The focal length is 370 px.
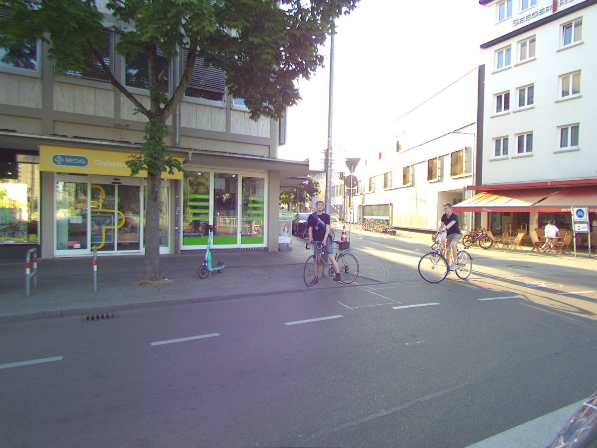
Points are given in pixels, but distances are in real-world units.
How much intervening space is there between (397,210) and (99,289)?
36.5 meters

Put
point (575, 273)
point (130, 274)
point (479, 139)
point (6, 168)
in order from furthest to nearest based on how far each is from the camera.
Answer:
point (479, 139)
point (6, 168)
point (575, 273)
point (130, 274)

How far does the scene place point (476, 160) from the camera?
2572 cm

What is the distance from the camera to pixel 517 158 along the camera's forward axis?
23.3m

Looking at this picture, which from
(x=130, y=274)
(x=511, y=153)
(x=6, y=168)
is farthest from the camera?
(x=511, y=153)

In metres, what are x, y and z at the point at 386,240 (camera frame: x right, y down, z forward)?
(5.87, 1.03, 24.73)

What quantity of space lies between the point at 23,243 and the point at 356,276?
9302mm

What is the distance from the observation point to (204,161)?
40.1 ft

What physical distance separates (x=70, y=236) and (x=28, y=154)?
393 cm

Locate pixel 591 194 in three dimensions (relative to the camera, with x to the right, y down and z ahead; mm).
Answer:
(14506, -1409, 18340)

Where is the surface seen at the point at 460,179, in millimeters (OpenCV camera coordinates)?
(12299, -3274, 28169)

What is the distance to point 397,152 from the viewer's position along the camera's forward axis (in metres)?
40.3

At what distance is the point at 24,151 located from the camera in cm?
1025

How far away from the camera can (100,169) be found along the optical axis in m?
9.94

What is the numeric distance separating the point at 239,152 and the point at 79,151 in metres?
5.34

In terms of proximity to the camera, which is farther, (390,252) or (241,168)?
(390,252)

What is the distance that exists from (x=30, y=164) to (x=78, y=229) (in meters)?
2.69

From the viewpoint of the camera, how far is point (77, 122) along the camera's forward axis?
36.3ft

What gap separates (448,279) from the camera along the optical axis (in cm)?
891

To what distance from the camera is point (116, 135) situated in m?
11.6

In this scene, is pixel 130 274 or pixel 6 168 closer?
pixel 130 274

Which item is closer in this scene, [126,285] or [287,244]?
[126,285]

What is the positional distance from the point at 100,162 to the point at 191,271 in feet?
12.4
